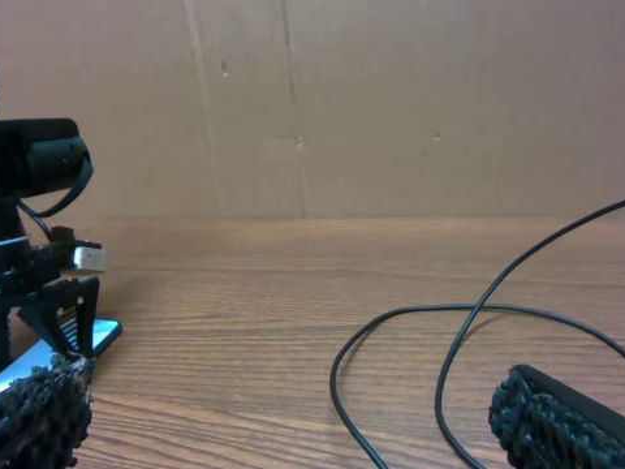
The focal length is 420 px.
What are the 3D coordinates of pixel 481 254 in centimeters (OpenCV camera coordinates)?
(19.8, 2.4, 50.3)

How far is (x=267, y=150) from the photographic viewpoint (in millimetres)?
633

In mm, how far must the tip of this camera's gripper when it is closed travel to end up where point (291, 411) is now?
248

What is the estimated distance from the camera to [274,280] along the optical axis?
19.61 inches

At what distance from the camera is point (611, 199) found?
54.9 centimetres

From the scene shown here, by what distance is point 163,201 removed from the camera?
713 millimetres

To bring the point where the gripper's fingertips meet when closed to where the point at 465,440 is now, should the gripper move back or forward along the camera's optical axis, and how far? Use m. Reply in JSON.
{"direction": "forward", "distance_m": 0.190}

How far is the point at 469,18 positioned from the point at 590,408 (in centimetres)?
53.9

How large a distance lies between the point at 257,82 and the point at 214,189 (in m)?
0.184

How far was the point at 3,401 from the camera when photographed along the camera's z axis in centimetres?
7.0

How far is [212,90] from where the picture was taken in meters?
0.616

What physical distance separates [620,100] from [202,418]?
56.9cm

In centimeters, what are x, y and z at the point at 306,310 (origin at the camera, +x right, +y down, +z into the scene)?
(-0.6, 7.8, 43.7)

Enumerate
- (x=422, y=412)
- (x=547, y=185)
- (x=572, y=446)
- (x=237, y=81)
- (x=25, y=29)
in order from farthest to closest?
(x=25, y=29) > (x=237, y=81) > (x=547, y=185) > (x=422, y=412) > (x=572, y=446)

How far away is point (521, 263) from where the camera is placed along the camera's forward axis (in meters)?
0.476

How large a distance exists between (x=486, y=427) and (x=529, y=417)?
0.238m

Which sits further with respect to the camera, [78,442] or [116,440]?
[116,440]

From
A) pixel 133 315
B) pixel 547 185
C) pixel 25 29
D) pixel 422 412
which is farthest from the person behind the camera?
pixel 25 29

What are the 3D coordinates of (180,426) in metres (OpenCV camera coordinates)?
(-0.101, 0.146, 0.318)

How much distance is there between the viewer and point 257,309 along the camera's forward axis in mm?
448

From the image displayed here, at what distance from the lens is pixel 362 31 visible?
540 mm

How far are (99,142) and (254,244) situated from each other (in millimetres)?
339

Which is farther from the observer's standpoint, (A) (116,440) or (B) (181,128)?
(B) (181,128)

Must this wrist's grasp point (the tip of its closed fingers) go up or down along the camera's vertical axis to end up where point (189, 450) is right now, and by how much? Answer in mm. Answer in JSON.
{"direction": "down", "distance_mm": 119}

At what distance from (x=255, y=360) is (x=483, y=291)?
0.787 ft

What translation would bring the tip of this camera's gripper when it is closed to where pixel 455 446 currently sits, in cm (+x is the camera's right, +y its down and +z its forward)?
(9.6, 10.5, 18.5)

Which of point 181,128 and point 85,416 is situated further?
point 181,128
